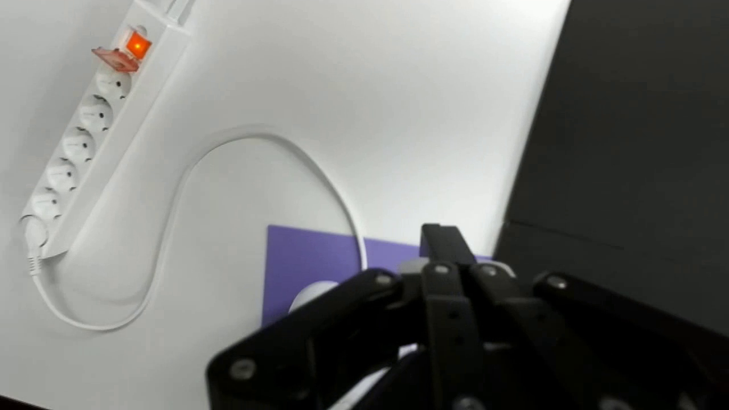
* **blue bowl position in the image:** not visible
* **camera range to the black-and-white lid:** not found
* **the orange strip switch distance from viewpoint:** 42.8 cm
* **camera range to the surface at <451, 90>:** 43.0 cm
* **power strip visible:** yes
